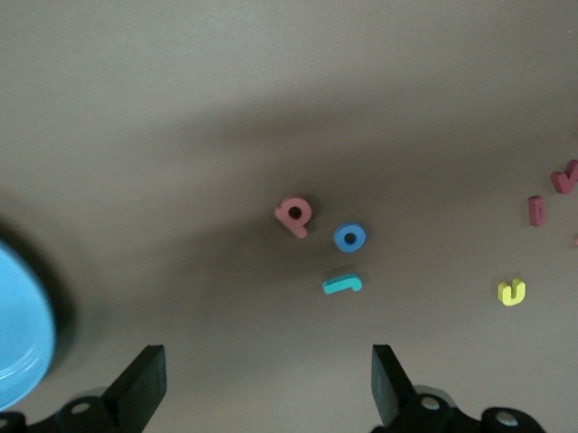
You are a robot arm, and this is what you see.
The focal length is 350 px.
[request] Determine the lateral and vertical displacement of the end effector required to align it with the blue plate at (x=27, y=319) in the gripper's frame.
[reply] Left: 20.1 cm, down: 2.7 cm.
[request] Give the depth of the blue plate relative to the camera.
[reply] 27.7 cm.
